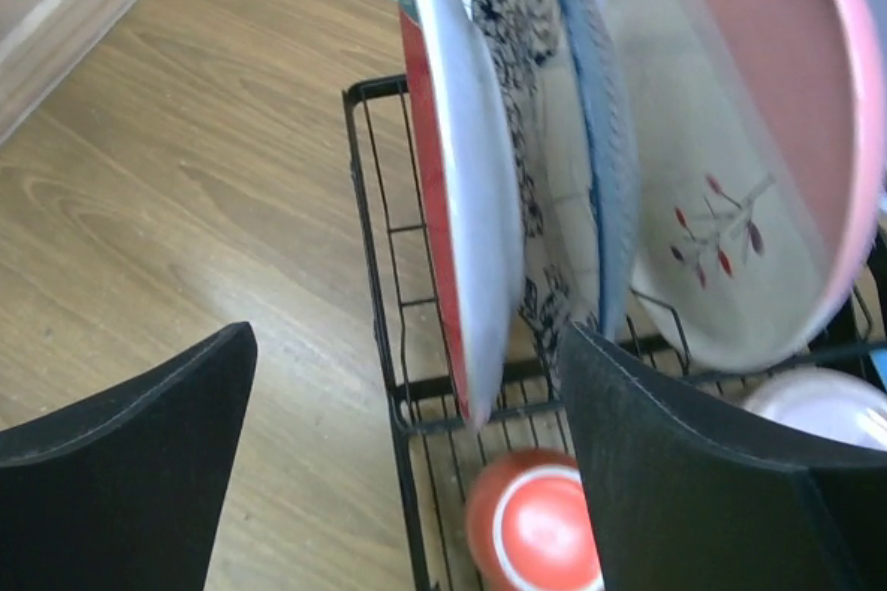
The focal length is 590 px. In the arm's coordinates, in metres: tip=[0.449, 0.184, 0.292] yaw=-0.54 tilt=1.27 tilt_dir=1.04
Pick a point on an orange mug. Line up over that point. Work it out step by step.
Orange mug: pixel (531, 543)
Spot straight below the gripper: (437, 441)
Gap right in the image ≈ 0.045 m
Gap up in the image ≈ -0.057 m
Image right, in the arm's axes = (cos(yaw), sin(yaw)) = (cos(-0.54), sin(-0.54)) = (0.858, -0.514)
Image up, in the arm's axes = (-sin(yaw), cos(yaw)) = (0.514, 0.858)
Move = gap right × image right + gap up × image up = 0.045 × (0.858, -0.514) + (-0.057) × (0.514, 0.858) = (0.009, -0.072) m
Goal = tip + move = (0.449, 0.184) + (0.009, -0.072) = (0.458, 0.112) m
Distance to move = √(0.009² + (-0.072)²) = 0.073 m
Lined up before moving (within 0.02 m)? 0.073 ≥ 0.02, so no
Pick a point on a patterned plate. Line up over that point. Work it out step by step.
Patterned plate: pixel (537, 17)
Spot straight below the gripper: (437, 441)
Gap right in the image ≈ 0.053 m
Gap up in the image ≈ 0.151 m
Image right, in the arm's axes = (cos(yaw), sin(yaw)) = (cos(-0.54), sin(-0.54)) = (0.858, -0.514)
Image up, in the arm's axes = (-sin(yaw), cos(yaw)) = (0.514, 0.858)
Move = gap right × image right + gap up × image up = 0.053 × (0.858, -0.514) + 0.151 × (0.514, 0.858) = (0.123, 0.102) m
Goal = tip + move = (0.449, 0.184) + (0.123, 0.102) = (0.572, 0.286) m
Distance to move = √(0.123² + 0.102²) = 0.160 m
Lined up before moving (within 0.02 m)? 0.160 ≥ 0.02, so no
